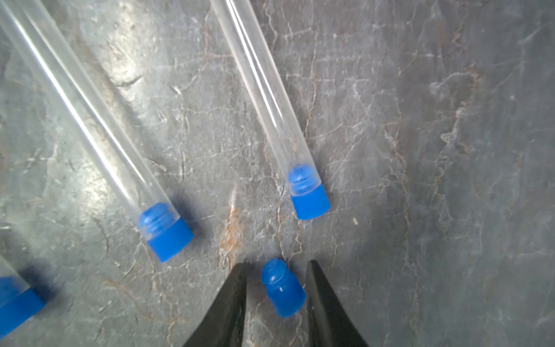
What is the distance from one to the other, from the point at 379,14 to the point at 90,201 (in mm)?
160

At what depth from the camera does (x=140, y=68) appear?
0.085 metres

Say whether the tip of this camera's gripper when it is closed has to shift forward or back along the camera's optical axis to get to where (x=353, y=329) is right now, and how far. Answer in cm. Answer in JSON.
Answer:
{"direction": "back", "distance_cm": 3.3}

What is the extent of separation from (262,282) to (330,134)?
7.7 centimetres

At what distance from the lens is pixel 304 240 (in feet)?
0.342

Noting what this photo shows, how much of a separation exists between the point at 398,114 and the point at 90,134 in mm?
147

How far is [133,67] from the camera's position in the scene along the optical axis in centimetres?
8.5

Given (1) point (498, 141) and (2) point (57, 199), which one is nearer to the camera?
(2) point (57, 199)

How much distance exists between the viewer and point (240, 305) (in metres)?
0.077

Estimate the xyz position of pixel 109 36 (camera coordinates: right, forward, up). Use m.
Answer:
(-0.070, 0.082, 0.052)

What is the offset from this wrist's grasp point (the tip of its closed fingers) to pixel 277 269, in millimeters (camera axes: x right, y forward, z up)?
(2, 0, 4)

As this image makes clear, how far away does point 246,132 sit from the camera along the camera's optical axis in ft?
0.307

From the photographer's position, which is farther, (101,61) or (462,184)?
(462,184)

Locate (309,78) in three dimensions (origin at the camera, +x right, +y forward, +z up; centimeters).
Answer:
(1.8, 9.4, 4.0)

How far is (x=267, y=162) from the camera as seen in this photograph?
97 millimetres

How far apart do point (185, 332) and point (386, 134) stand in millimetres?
145

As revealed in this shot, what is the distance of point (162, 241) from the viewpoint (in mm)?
81

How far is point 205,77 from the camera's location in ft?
0.290

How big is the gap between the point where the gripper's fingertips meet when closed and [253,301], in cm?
2.3

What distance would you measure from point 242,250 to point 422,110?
0.117 metres

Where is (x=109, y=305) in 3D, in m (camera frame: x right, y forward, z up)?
(-0.082, 0.097, -0.064)

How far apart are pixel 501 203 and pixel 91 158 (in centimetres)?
22.0

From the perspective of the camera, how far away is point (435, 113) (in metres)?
0.103

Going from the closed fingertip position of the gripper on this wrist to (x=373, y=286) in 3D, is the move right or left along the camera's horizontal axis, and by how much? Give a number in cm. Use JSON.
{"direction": "right", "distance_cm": 5.8}

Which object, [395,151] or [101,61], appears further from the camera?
[395,151]
